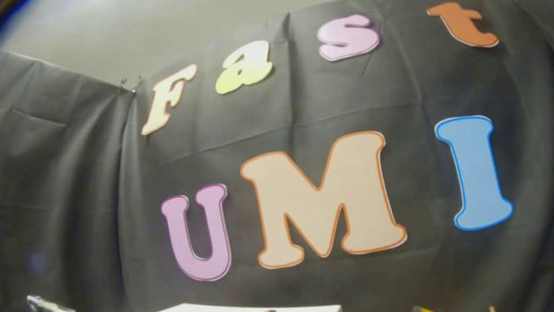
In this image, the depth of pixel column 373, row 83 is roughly 63 centimetres.
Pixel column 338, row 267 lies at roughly 52 centimetres from the camera.
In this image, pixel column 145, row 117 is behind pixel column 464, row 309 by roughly 69 centimetres.
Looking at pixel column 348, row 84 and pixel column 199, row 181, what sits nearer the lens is pixel column 348, row 84.
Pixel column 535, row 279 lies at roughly 31 centimetres from the camera.
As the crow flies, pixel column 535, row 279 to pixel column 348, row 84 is 75 centimetres.
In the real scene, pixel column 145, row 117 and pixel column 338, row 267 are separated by 104 centimetres, point to point.
